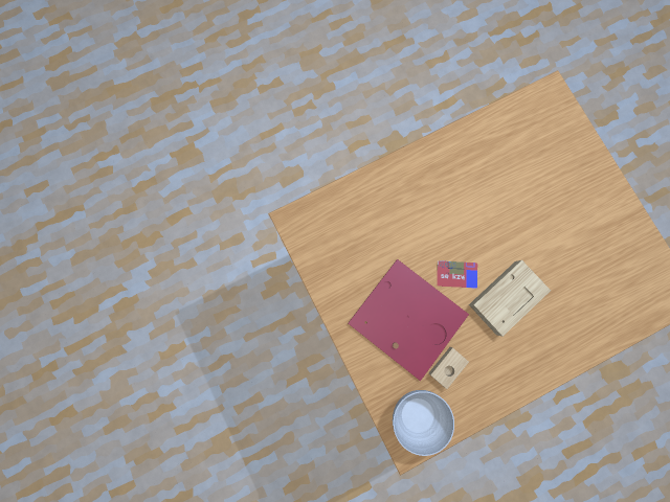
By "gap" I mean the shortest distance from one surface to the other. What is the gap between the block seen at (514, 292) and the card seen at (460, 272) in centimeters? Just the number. 1.4
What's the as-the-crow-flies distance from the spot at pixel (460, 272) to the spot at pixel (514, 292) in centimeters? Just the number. 11.2
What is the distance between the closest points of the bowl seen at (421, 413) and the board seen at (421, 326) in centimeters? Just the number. 2.2
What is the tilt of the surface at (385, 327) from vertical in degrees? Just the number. 90
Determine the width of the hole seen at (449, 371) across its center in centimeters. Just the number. 2.1
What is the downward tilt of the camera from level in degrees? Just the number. 83
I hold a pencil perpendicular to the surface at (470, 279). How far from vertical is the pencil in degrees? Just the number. 0
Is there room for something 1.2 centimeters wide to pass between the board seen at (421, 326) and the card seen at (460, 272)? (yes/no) no
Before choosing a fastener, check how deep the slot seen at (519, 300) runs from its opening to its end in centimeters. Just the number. 0.6
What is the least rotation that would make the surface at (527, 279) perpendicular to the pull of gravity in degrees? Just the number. 0
